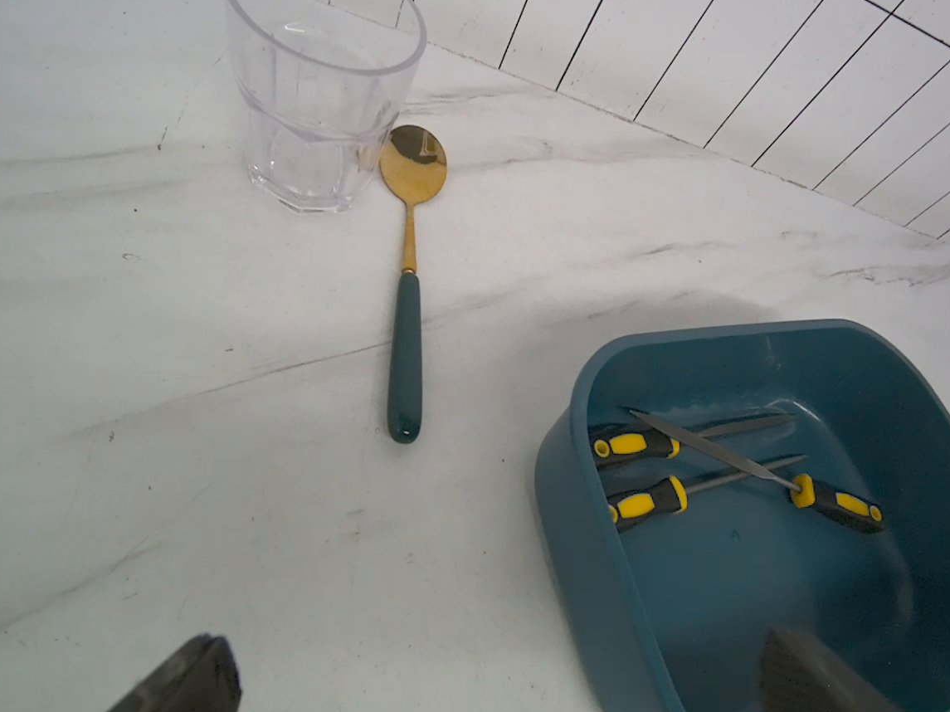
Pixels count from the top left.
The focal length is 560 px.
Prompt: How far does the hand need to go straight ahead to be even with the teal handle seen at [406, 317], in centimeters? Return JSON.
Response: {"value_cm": 18.5}

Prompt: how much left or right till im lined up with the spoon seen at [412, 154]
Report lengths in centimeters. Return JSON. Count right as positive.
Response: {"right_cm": -3.8}

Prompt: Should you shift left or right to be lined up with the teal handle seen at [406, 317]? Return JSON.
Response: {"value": "left"}

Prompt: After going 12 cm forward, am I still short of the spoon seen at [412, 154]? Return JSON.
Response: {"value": true}

